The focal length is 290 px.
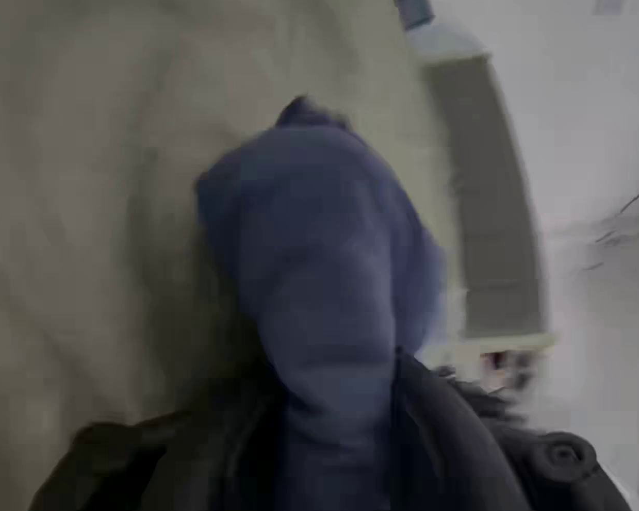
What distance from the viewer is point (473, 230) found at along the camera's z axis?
2.847ft

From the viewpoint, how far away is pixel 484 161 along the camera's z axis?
0.86 metres

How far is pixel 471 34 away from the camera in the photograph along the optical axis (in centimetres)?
87.1

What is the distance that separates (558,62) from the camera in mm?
846

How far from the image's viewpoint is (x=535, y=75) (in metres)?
0.98

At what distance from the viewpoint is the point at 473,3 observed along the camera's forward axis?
28.36 inches

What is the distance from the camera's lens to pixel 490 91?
866 mm

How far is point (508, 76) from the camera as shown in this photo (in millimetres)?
1042

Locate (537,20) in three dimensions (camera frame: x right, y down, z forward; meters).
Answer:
(0.887, -0.927, 0.688)

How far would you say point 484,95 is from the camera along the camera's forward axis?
2.878 ft

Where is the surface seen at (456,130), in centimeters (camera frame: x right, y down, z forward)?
(49.6, -44.2, 91.1)
